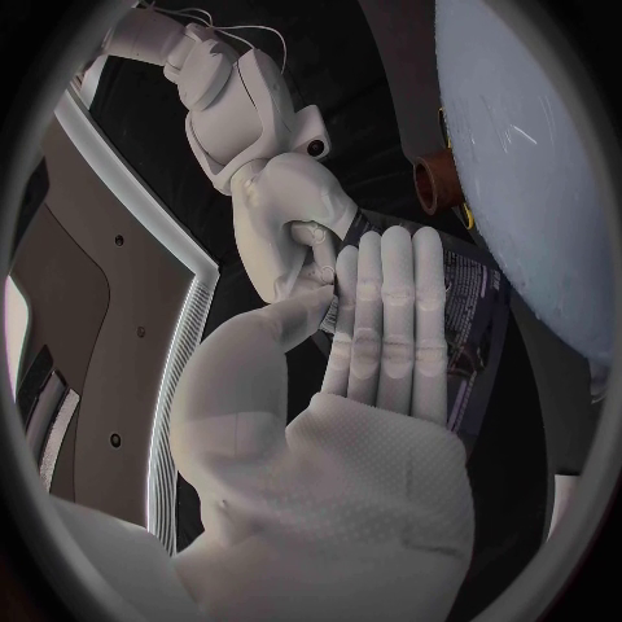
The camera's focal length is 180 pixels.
Who's closer to the camera, the spot at [196, 294] or the spot at [156, 329]?
=> The spot at [156, 329].
Would you say the spot at [408, 152] or the spot at [213, 259] is farther from the camera?
=> The spot at [213, 259].
What depth would a depth sensor at the camera report for the spot at [184, 218], in centimetres?
=> 119.8 cm.
How far off is the spot at [184, 218] from the spot at [196, 294], in centimetres?
=> 55.2 cm.
what is the distance from camera to the spot at [200, 236] minus the distance to the spot at [156, 289]
(Unit: centimetres)
=> 34.9 cm.
What's the straight distance from the spot at [408, 152] over to the spot at [213, 259], in centimetres?
=> 167.2 cm.
